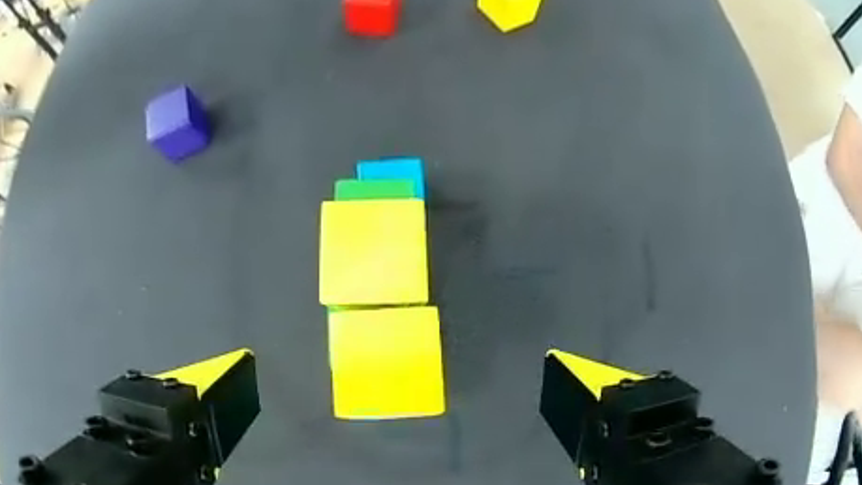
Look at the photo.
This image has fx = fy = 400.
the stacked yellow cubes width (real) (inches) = 1
